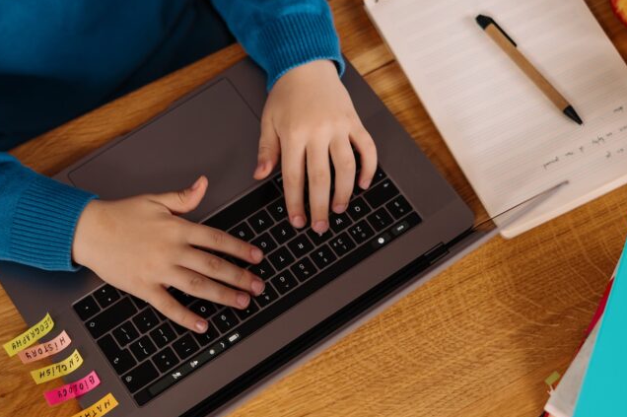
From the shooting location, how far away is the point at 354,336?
2.38 feet

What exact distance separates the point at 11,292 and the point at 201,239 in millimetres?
204

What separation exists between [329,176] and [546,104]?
24 cm

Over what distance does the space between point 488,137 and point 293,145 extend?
0.66 ft

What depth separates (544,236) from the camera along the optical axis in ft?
2.43

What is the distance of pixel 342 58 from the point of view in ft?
2.67

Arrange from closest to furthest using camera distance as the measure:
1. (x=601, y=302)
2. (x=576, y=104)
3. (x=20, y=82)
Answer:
(x=601, y=302) < (x=576, y=104) < (x=20, y=82)

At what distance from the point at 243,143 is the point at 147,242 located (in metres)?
0.15

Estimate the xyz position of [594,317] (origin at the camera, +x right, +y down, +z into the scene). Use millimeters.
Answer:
(247, 96, 643)

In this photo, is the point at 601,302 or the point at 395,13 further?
the point at 395,13

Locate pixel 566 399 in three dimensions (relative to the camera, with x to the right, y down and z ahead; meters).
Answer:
(0.20, 0.15, 0.59)

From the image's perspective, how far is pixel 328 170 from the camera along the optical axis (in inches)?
29.8

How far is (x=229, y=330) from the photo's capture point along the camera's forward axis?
0.71m

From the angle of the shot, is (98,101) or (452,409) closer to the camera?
(452,409)

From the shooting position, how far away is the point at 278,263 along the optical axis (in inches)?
28.6

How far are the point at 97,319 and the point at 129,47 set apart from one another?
444 millimetres

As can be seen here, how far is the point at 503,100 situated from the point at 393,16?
15 centimetres

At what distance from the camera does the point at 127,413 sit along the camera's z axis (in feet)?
2.26

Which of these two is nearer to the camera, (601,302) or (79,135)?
(601,302)

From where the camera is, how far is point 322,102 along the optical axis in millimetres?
776

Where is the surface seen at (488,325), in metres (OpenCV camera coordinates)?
(0.17, 0.11, 0.71)

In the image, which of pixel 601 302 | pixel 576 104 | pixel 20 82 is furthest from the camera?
pixel 20 82

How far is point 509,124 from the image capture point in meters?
0.77
